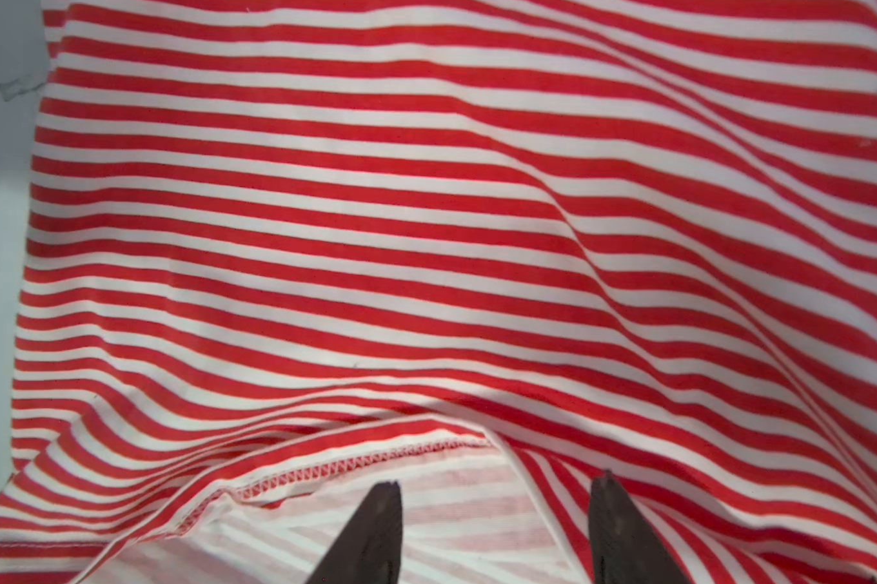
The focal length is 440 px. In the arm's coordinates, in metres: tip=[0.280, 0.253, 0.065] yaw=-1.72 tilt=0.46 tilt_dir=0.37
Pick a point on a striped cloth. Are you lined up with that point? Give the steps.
Striped cloth: at (641, 179)
Going straight down, the gripper lands at: (528, 411)
Offset right in the image ≈ 0.033 m
Offset up in the image ≈ 0.071 m
Image right, in the arm's axes = (cos(yaw), sin(yaw)) = (cos(-1.72), sin(-1.72)) = (-0.149, -0.989)
Image up, in the arm's axes = (-sin(yaw), cos(yaw)) = (0.989, -0.149)
Move = offset right × image right + offset up × image up = 0.033 × (-0.149, -0.989) + 0.071 × (0.989, -0.149) = (0.065, -0.043) m
New position = tip + move = (0.280, 0.253) + (0.065, -0.043) = (0.345, 0.210) m
Length of the move = √(0.065² + (-0.043)²) = 0.078 m
Lined up (within 0.02 m)? 0.078 ≥ 0.02, so no
